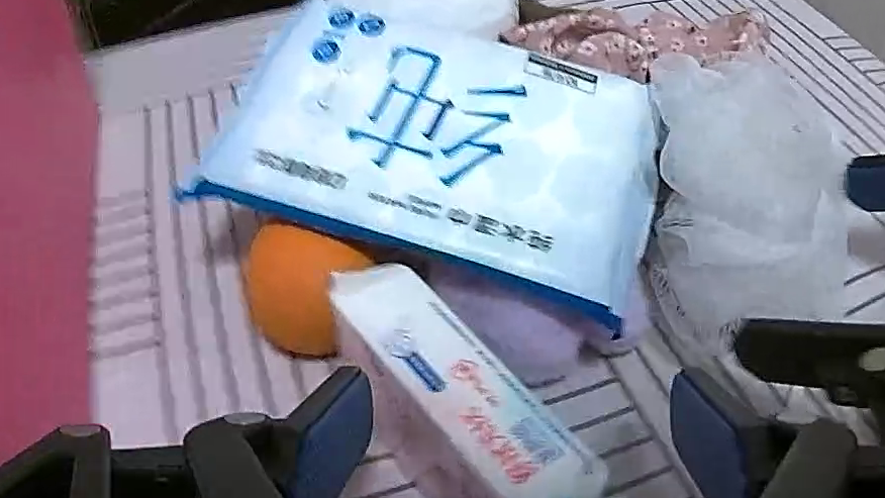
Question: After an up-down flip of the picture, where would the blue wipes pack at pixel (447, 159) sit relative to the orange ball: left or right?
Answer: Right

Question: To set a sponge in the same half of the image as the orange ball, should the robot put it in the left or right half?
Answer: Left

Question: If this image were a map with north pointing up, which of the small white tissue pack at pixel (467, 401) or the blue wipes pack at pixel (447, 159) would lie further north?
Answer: The blue wipes pack

